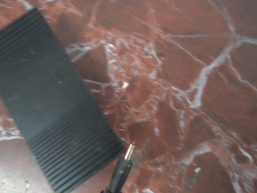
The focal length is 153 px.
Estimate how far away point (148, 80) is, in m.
0.152
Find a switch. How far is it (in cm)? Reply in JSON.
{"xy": [48, 100], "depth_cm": 12.7}
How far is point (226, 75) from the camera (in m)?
0.151
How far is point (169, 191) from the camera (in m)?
0.143
